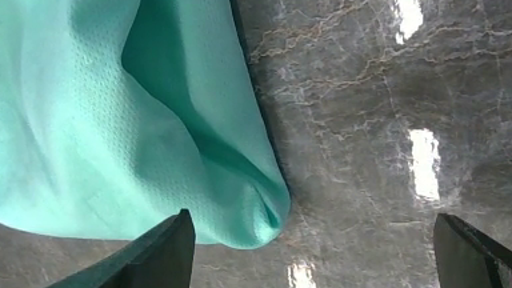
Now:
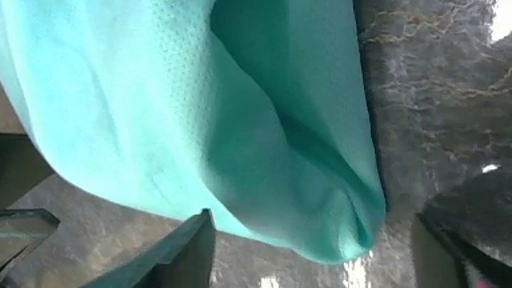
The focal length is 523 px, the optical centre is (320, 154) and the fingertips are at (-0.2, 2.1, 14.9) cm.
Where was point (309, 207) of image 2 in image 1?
[225, 202]
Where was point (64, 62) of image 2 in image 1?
out of view
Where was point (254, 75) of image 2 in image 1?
[163, 100]
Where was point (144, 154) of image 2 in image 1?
[77, 182]
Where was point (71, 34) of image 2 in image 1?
[3, 88]
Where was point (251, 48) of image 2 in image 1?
[158, 79]
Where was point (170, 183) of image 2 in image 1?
[104, 204]
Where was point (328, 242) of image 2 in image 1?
[245, 229]
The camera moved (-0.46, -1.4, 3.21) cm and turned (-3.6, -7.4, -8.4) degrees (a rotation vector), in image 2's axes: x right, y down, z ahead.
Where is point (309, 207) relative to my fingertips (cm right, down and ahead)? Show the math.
Match in image 1: (225, 202)
Lens distortion: small
Corrected for the turn = (225, 202) rotated by (3.6, 7.4, 8.4) degrees = (290, 159)
Disparity in y = 159 − 207 = -48 px
Pixels from centre = 159 − 154 = 5 px
Depth = (focal length × move down − pixels from centre × move ahead) / disparity = (523 × (-1.4) − 5 × 3.21) / (-48) = (-732.2 − 16.05) / (-48) = -748.25 / (-48) = 15.6 cm
Right of the camera = (x − centre x) × depth / focal length = (309 − 320) × 15.6 / 523 = -0.3 cm
Down from the camera = (y − centre y) × depth / focal length = (207 − 154) × 15.6 / 523 = 1.6 cm
From the fingertips = (right, down, depth) − fingertips = (-0.3, 1.6, 15.6) − (-0.2, 2.1, 14.9) = (-0.1, -0.5, 0.7) cm
Between the fingers? maybe
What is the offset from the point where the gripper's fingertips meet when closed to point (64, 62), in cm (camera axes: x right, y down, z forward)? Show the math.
Match in image 1: out of view, so can't triangulate
Depth by eye ≈ 19.5 cm
Right of the camera = (x − centre x) × depth / focal length = (64 − 320) × 19.5 / 523 = -9.5 cm
Down from the camera = (y − centre y) × depth / focal length = (62 − 154) × 19.5 / 523 = -3.4 cm
From the fingertips = (right, down, depth) − fingertips = (-9.5, -3.4, 19.5) − (-0.2, 2.1, 14.9) = (-9.3, -5.5, 4.6) cm
Between the fingers? no
